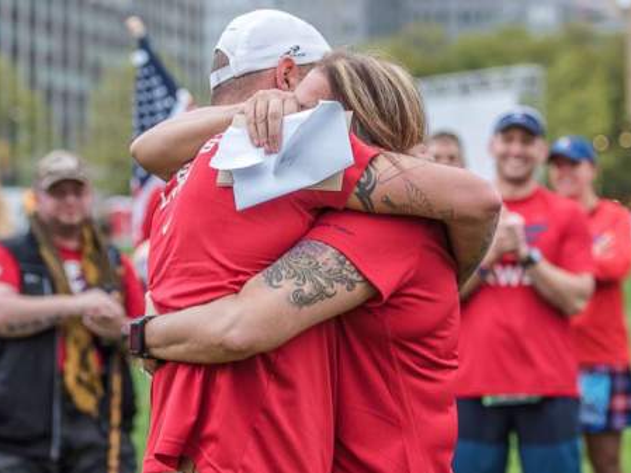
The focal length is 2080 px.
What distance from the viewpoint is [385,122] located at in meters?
4.77

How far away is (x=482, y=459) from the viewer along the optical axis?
31.2 ft

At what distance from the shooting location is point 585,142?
12600 mm

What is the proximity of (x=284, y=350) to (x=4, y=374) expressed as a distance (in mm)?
4608

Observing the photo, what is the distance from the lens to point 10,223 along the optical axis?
1143 cm

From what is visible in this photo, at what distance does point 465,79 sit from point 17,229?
22.1 meters

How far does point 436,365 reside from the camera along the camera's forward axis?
191 inches

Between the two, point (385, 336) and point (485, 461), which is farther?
point (485, 461)

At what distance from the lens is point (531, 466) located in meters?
9.43

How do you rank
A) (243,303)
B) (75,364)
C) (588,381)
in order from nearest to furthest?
(243,303)
(75,364)
(588,381)

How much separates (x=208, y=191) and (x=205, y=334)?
1.09 ft

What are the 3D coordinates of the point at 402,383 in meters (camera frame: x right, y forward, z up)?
(0.20, 4.73, -0.34)

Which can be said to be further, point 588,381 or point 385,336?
point 588,381

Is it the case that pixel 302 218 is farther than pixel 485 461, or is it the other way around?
pixel 485 461

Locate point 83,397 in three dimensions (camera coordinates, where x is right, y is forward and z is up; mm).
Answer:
(-1018, 9129, -709)

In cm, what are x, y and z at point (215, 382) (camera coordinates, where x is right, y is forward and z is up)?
(-22, 458, -32)

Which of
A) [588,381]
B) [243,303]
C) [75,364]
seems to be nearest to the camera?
[243,303]

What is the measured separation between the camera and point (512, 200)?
32.7 feet

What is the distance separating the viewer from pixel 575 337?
12.1m

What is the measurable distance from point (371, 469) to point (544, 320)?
487cm

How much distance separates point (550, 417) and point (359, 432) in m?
4.82

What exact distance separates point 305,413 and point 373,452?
23 cm

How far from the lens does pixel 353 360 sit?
4.74 m
